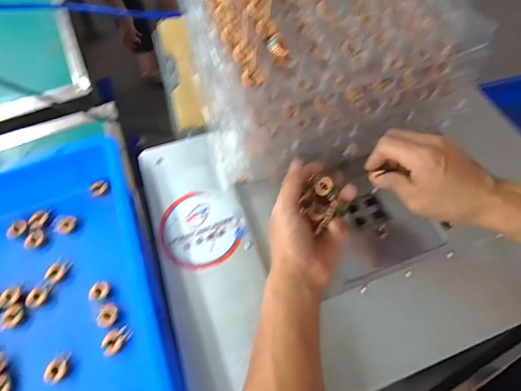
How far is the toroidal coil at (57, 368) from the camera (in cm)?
39.5
